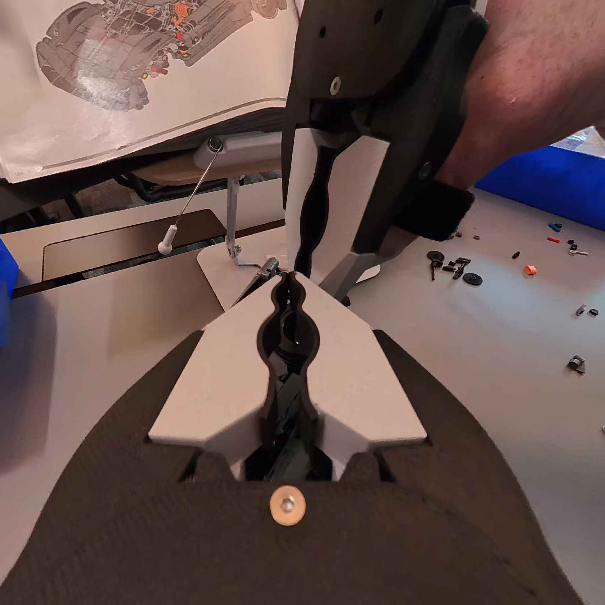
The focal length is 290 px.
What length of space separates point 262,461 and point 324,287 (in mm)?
131

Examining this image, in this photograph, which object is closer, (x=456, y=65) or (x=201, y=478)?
(x=201, y=478)

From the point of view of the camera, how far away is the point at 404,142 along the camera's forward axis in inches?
3.75

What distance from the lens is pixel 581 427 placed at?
26.2 centimetres

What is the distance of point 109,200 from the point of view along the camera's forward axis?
1985mm

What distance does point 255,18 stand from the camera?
22.3cm

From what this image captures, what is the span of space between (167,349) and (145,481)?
26.6 centimetres

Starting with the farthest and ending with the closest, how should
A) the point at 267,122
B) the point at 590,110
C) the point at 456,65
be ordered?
the point at 267,122, the point at 590,110, the point at 456,65

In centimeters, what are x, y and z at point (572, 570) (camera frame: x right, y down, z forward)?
(17.4, 17.4, 19.2)

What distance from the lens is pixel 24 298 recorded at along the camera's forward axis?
0.33 meters

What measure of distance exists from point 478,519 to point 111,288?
1.359ft

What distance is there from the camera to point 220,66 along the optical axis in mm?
210

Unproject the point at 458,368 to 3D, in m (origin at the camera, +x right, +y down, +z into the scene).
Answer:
(0.158, 0.067, 0.300)

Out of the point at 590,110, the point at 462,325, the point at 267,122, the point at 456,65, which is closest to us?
the point at 456,65

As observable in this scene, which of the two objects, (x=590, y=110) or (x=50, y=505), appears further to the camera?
(x=590, y=110)

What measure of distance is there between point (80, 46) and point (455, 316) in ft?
1.37

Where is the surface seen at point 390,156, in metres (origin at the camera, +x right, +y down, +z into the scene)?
(0.030, -0.049, 0.100)

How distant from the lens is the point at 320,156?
12.8cm

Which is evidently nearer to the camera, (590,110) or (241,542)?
(241,542)

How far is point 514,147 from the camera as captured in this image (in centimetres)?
11.8

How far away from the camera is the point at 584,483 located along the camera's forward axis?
0.754 feet

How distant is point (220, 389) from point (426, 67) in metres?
0.11

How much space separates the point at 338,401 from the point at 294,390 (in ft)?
0.31
